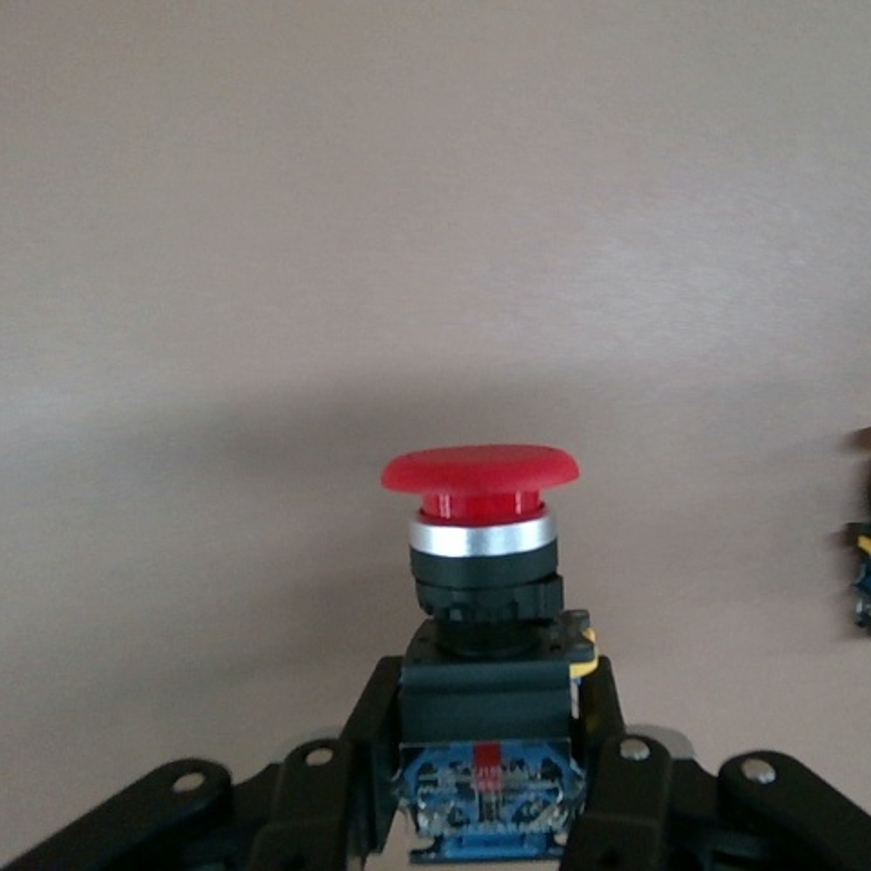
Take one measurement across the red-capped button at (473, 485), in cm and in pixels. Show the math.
Real size ≈ 3.5 cm
Endpoints: (383, 485), (557, 485)
Apparent size = 557 − 383 = 174 px
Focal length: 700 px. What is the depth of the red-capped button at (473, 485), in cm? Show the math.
Depth = focal length × real size ÷ apparent size = 700 × 3.5 ÷ 174 = 14.1 cm
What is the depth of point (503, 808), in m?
0.13
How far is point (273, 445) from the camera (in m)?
0.25
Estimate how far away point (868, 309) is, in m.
0.24
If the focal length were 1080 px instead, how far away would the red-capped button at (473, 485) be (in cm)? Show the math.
Depth = focal length × real size ÷ apparent size = 1080 × 3.5 ÷ 174 = 21.7 cm
